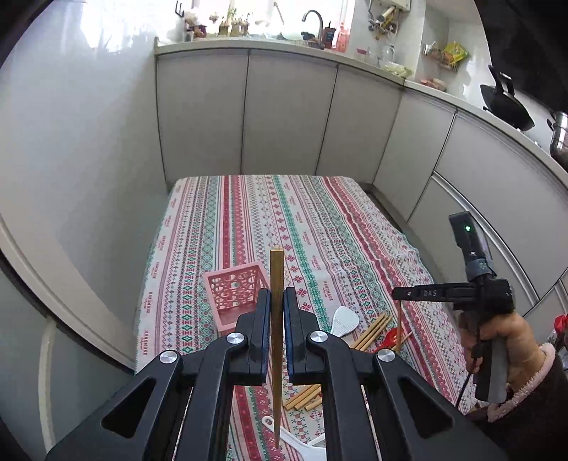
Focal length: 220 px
### Of the point at x=194, y=291 and the point at x=399, y=233, which is a longer way from the camera?
the point at x=399, y=233

### between the point at x=146, y=293 and the point at x=259, y=360 which is further from camera
the point at x=146, y=293

### Depth of the point at x=326, y=388 from the viewer, in meters?
0.057 m

### Find the depth of the point at x=227, y=194. I need it in meters.
0.564 m

### What's the camera depth reading for the point at x=233, y=256, in meters?
0.419 m

### Using depth, how far is the point at x=326, y=388 from the point at x=227, y=194, in meters?
0.554 m

